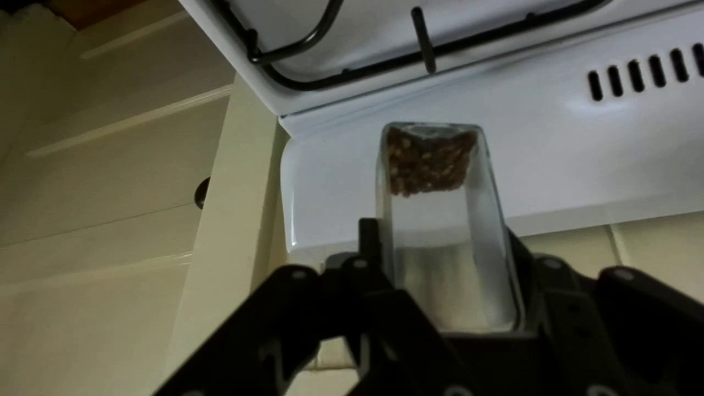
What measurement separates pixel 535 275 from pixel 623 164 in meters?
0.159

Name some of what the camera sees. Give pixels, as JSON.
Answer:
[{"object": "bottle", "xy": [434, 223]}]

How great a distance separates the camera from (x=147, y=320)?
572 mm

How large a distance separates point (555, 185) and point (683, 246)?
0.132 metres

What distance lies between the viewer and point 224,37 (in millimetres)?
272

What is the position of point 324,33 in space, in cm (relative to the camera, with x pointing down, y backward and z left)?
(-10.6, -25.7, 2.0)

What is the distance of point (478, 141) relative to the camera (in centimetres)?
15.4

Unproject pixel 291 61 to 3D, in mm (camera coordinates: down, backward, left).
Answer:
(-98, -288, 46)

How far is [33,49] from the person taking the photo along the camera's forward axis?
114.9 cm

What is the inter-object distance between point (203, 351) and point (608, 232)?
1.058 feet

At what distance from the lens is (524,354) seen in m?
0.090

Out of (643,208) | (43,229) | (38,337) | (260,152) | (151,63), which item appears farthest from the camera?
(151,63)

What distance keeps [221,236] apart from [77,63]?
105.9cm

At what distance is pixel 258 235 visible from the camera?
0.418 metres

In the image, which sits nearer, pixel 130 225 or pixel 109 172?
pixel 130 225

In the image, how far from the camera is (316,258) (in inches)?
12.03

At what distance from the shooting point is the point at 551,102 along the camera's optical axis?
0.835ft

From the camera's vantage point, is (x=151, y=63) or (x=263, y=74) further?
(x=151, y=63)
